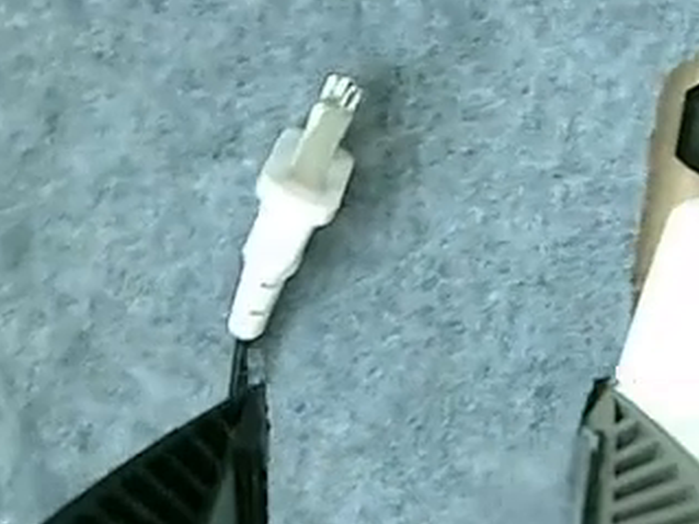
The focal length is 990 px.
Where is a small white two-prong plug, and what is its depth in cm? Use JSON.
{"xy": [294, 202], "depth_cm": 16.8}
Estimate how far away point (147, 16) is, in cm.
17.4
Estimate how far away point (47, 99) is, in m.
0.180
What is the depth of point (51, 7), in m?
0.173
